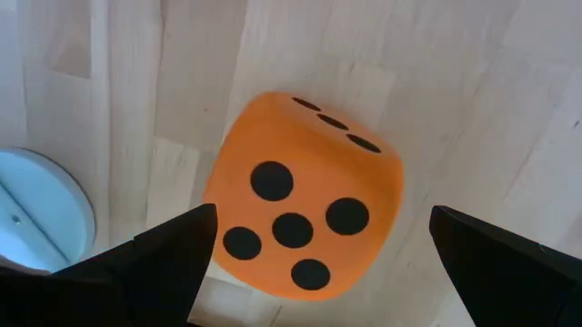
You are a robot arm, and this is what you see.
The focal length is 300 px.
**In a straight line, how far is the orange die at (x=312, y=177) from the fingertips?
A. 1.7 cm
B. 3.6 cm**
A

